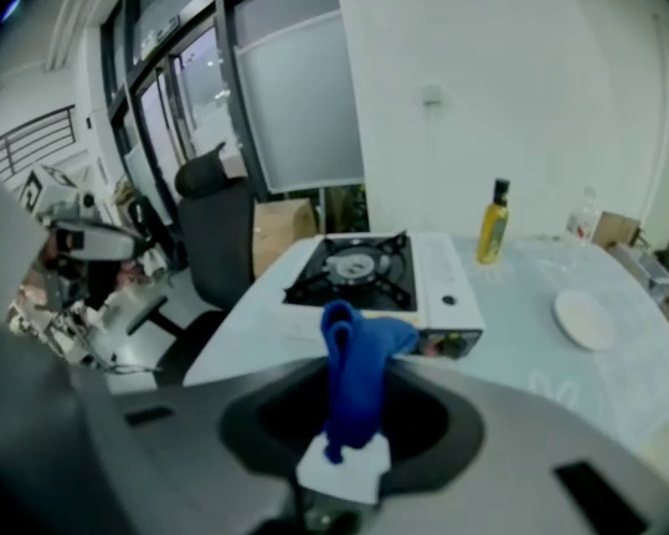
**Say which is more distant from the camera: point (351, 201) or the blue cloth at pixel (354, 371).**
point (351, 201)

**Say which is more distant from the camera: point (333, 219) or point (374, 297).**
point (333, 219)

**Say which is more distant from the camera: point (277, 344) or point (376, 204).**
point (376, 204)

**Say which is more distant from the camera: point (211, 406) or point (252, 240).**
point (252, 240)

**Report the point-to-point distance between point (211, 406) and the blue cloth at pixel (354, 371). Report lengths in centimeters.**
6.6

